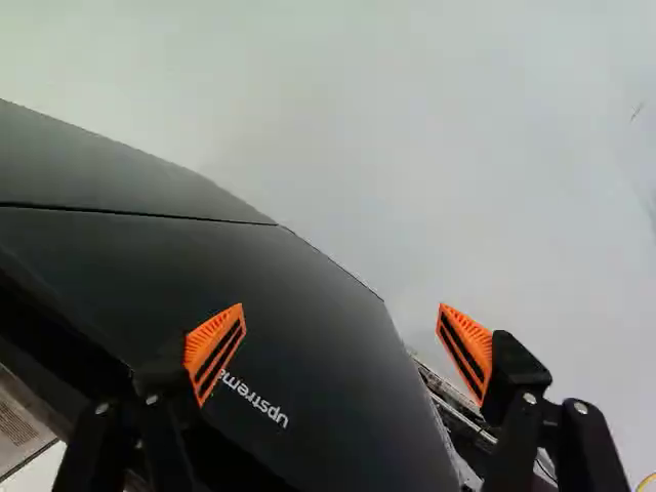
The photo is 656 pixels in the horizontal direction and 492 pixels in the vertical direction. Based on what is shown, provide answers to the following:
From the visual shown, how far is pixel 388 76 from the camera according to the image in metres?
0.826

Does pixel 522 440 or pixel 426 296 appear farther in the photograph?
pixel 426 296

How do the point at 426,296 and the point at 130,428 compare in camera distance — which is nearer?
the point at 130,428

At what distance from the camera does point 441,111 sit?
0.822 metres

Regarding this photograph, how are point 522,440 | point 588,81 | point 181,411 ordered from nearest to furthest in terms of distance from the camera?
point 522,440 → point 181,411 → point 588,81

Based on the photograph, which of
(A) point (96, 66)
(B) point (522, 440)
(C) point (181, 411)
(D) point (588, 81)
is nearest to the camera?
(B) point (522, 440)

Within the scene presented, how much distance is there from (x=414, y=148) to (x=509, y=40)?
1.504ft

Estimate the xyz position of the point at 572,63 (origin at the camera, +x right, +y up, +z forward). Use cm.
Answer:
(77.2, 63.6, 76.8)

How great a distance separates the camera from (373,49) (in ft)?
2.699

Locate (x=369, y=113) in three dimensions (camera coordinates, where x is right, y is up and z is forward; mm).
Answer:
(110, 493, 843)

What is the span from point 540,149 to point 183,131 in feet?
4.131

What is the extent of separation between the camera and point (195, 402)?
0.406 feet

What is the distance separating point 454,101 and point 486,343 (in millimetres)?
940

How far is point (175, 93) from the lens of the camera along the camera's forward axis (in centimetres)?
89.9

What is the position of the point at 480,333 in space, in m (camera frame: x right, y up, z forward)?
(0.081, -0.044, 0.139)

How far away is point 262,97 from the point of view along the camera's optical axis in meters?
0.871

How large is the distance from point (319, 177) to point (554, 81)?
0.837m

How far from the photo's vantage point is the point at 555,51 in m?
0.770

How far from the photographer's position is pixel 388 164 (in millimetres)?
854

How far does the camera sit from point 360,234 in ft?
2.900

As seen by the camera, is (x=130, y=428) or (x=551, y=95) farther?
(x=551, y=95)

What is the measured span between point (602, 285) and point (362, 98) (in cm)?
104.6

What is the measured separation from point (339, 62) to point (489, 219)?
74.8cm
